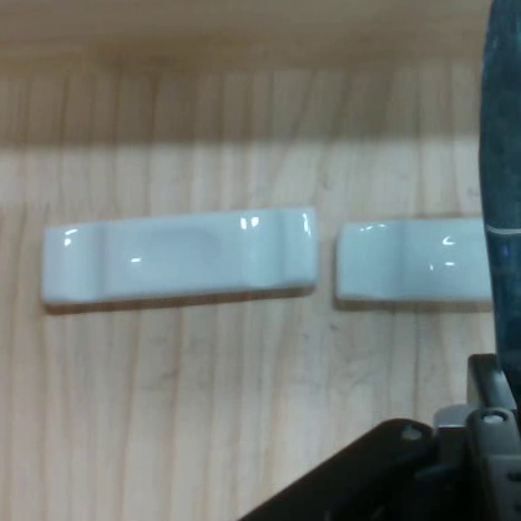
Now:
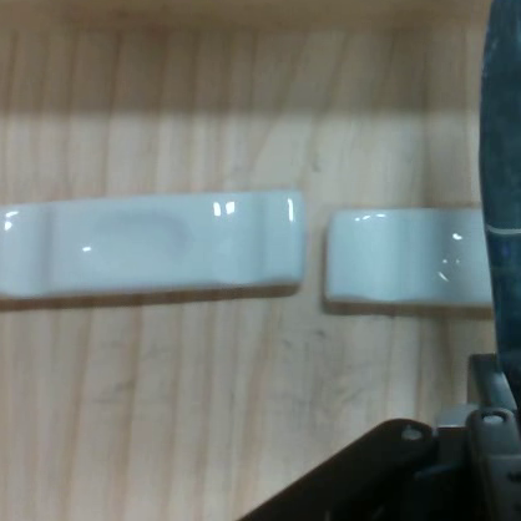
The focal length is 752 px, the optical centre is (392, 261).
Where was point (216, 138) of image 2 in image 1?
[241, 164]
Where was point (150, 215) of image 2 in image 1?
[187, 230]
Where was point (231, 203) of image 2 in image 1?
[255, 218]
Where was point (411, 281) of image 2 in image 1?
[409, 281]
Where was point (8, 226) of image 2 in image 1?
[67, 242]
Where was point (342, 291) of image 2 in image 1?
[350, 290]
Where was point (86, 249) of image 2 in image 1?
[136, 260]
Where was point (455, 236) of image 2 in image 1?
[446, 242]
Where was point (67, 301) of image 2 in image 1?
[119, 304]
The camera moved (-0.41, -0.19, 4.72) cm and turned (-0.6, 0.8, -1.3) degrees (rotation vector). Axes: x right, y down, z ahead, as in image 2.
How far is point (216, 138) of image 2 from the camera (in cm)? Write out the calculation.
In image 1: (241, 164)
Lens distortion: small
With the camera's turn undone = (241, 164) rotated by (0.6, -0.8, 1.3) degrees = (232, 152)
Disparity in x = 232 - 216 = 16 px
Pixels from centre = 232 - 392 = -160 px
Depth = (focal length · move right - pixels from centre · move ahead) / disparity = (752 · (-0.41) - (-160) · 4.72) / 16 = (-308.32 - (-755.2)) / 16 = 446.88 / 16 = 27.9 cm
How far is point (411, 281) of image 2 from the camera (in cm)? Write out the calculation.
In image 1: (409, 281)
Lens distortion: small
With the camera's turn undone = (409, 281) rotated by (0.6, -0.8, 1.3) degrees = (398, 273)
Disparity in x = 398 - 411 = -13 px
Pixels from centre = 398 - 392 = 6 px
Depth = (focal length · move right - pixels from centre · move ahead) / disparity = (752 · (-0.41) - 6 · 4.72) / (-13) = (-308.32 - 28.32) / (-13) = -336.64 / (-13) = 25.9 cm
